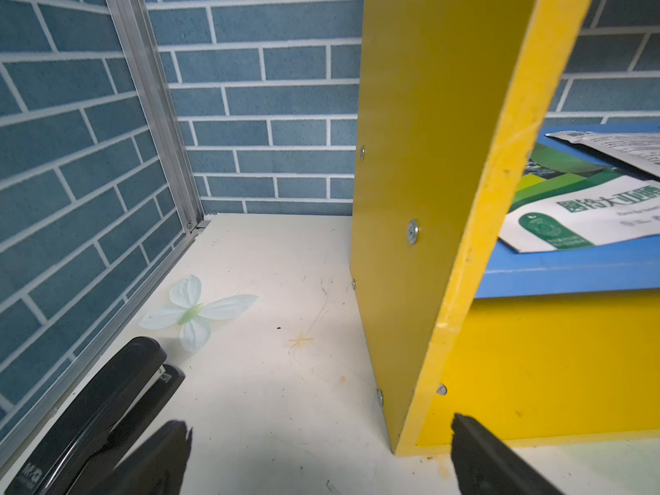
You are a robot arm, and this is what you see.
[INFO] L/R offset from the fingertips to the black stapler at (106, 418): 13.5 cm to the left
[INFO] forward end effector travel left to the black stapler at (106, 418): 5.4 cm
